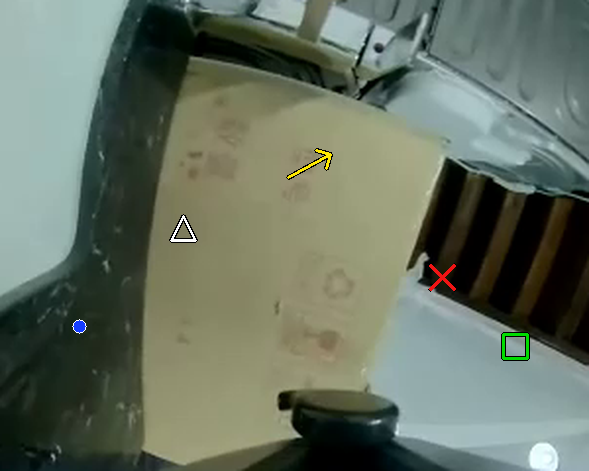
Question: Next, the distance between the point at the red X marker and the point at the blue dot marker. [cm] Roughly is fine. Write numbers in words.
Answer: two hundred centimetres

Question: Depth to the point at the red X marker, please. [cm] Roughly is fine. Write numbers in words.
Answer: one hundred eighty-one centimetres

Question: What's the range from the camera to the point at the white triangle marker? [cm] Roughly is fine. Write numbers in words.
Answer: thirty centimetres

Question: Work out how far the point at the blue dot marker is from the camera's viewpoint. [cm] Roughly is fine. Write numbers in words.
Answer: eighteen centimetres

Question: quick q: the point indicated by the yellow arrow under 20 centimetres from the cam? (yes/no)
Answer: no

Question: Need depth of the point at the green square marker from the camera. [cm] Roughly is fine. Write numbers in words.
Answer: one hundred thirty-nine centimetres

